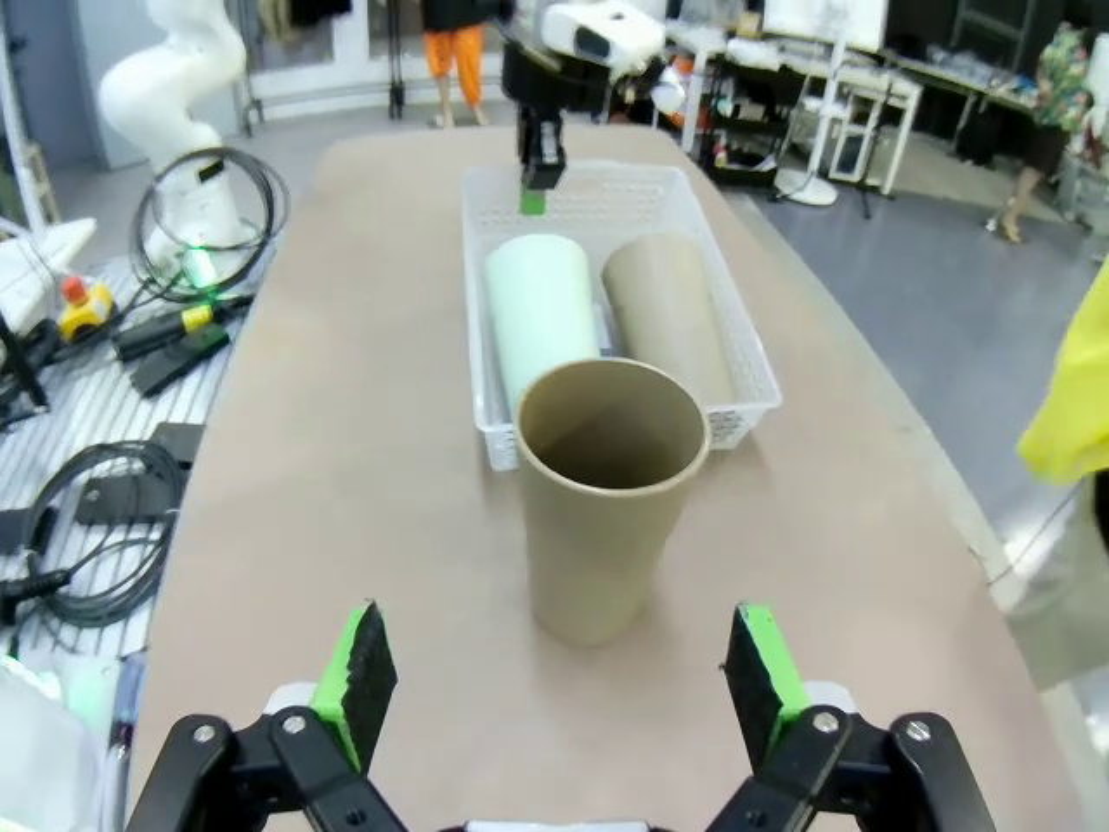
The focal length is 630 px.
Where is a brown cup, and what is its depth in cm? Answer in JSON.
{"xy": [614, 437], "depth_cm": 32.5}
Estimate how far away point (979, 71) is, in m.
3.37
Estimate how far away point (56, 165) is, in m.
3.39
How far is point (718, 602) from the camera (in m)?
0.39
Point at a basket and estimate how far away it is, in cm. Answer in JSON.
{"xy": [607, 203], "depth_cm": 57.4}
